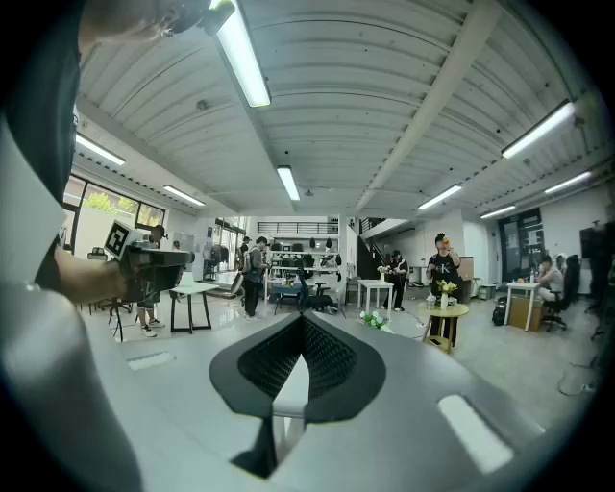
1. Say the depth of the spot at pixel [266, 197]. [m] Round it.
3.8 m
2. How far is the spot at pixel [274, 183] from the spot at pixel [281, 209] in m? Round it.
1.5 m
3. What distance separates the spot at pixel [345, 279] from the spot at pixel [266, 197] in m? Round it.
3.1 m
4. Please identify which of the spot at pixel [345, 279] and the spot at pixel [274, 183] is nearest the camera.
The spot at pixel [274, 183]
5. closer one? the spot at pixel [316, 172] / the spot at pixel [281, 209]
The spot at pixel [316, 172]
